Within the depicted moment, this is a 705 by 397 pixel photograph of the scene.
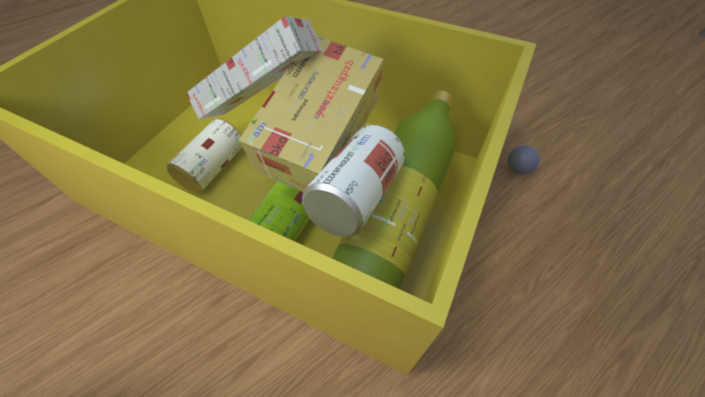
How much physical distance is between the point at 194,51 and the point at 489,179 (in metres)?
0.629

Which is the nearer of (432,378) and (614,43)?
(432,378)

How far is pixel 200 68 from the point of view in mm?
705

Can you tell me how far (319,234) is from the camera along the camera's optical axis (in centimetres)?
53.6

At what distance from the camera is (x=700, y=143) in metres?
0.642

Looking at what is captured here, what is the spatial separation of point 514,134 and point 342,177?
48.4 centimetres

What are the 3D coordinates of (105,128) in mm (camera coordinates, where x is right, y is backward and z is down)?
(-412, -570, -117)

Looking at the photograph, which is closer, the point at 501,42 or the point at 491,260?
the point at 501,42

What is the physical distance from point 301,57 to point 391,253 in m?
0.246

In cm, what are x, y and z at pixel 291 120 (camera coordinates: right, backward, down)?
(-6.6, -36.8, -8.3)

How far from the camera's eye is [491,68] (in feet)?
1.597

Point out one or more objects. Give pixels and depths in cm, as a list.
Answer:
- bottle (404, 197): 40.1 cm
- can (354, 181): 31.7 cm
- box (254, 67): 40.3 cm

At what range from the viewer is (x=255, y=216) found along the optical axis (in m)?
0.475

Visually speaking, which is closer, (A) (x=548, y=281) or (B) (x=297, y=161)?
(B) (x=297, y=161)

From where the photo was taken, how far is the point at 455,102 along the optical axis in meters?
0.554

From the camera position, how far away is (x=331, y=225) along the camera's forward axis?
33.7cm

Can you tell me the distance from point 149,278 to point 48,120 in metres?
0.268

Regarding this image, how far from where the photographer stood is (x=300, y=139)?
1.178ft
